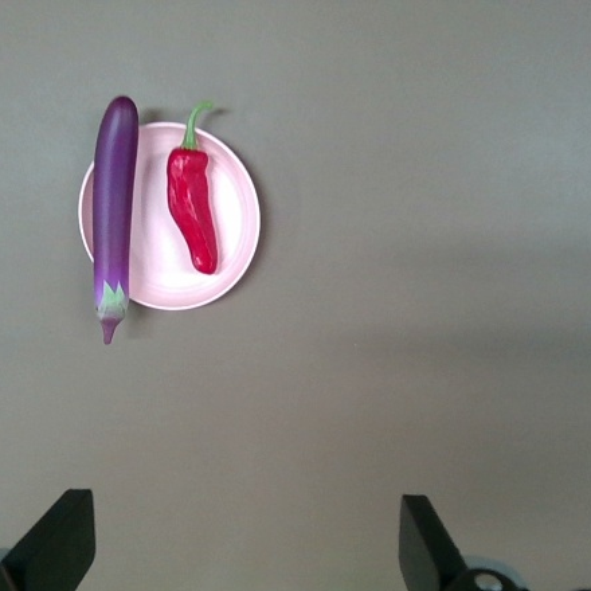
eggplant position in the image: x=114, y=202
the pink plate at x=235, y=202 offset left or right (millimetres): 40 left
